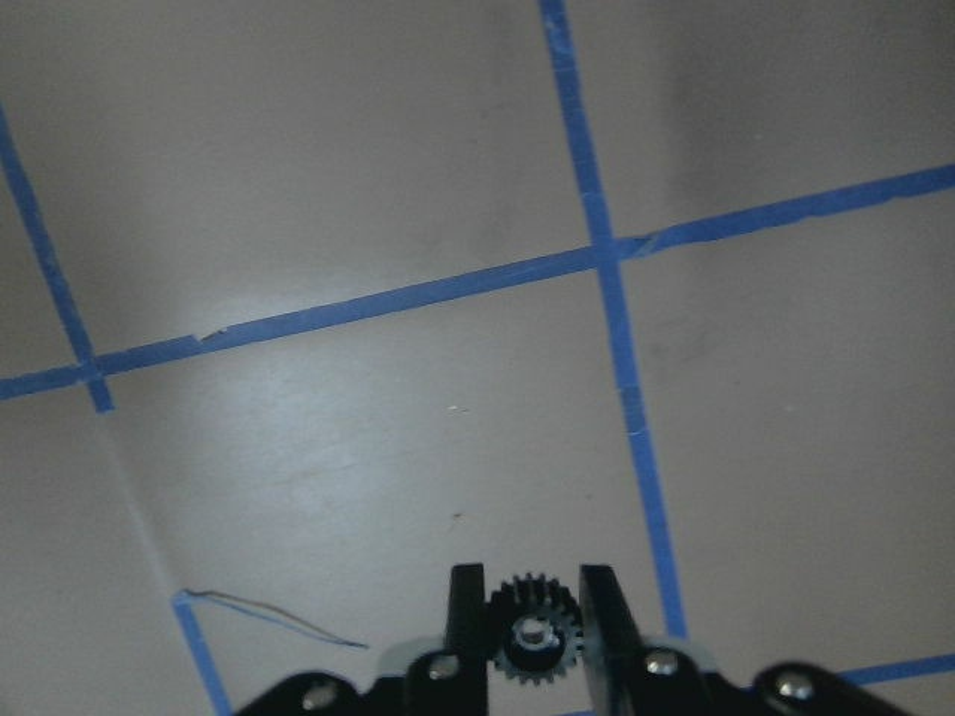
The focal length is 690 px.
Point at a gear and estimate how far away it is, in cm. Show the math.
Location: (534, 612)
Edge pixels: (532, 576), (539, 681)
Size in pixels = √((539 - 532)² + (681 - 576)²) = 105 px
Actual size ≈ 2.1 cm
Depth = focal length · actual size / size in pixels = 690 · 2.1 / 105 = 13.8 cm
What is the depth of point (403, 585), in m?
0.35
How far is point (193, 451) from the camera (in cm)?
33.7
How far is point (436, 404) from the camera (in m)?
0.33
